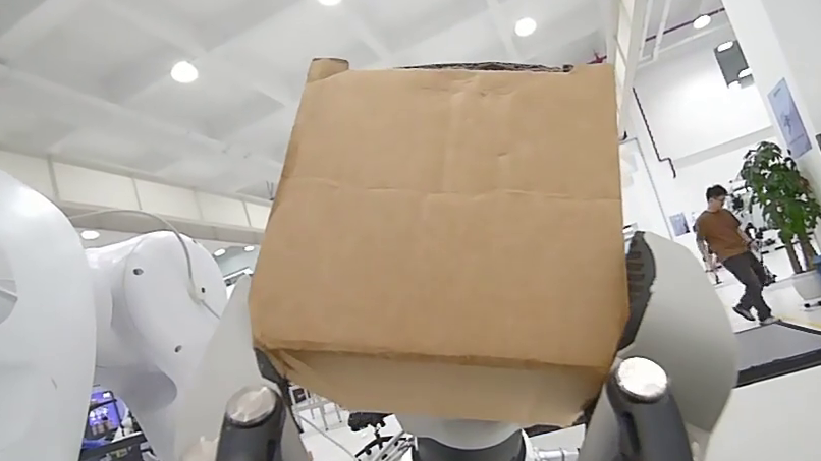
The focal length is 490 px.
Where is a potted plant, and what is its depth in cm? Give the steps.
Position in the image: (777, 188)
Edges: (750, 149), (812, 243)
Size in the image = sqrt((812 - 750)**2 + (243 - 149)**2) = 113 px
True size ~ 109.6 cm
Depth = focal length * true size / size in the image = 490 * 109.6 / 113 = 475.3 cm
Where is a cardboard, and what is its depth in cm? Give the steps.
Position in the image: (442, 263)
Edges: (264, 239), (622, 244)
Size in the image = sqrt((622 - 264)**2 + (244 - 239)**2) = 358 px
True size ~ 7.8 cm
Depth = focal length * true size / size in the image = 490 * 7.8 / 358 = 10.7 cm
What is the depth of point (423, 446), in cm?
24.5
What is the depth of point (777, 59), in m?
4.300
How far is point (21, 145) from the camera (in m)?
4.628
